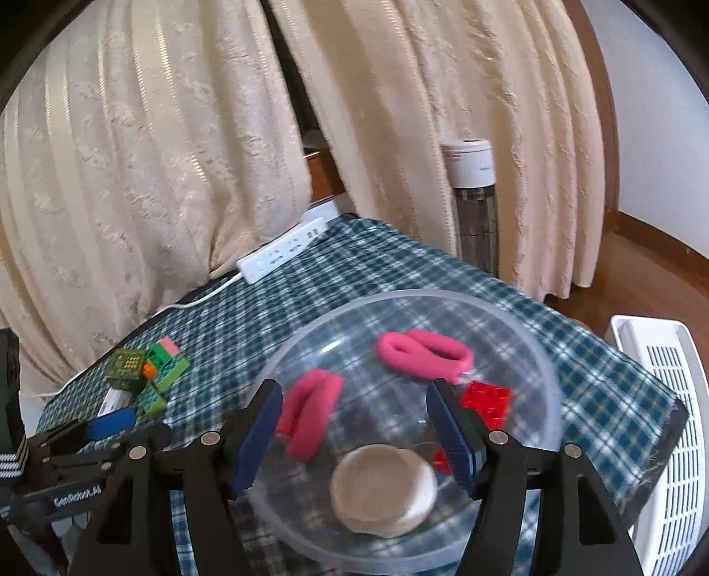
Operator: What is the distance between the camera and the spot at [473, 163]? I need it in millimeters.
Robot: 461 mm.
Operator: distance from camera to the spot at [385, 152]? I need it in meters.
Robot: 0.486 m.
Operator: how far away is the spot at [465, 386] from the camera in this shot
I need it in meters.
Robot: 0.180 m.
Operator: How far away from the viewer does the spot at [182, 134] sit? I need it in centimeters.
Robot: 35.4 cm.
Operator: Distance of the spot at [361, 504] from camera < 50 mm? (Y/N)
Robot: N.
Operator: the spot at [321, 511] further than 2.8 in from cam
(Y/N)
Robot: Y.
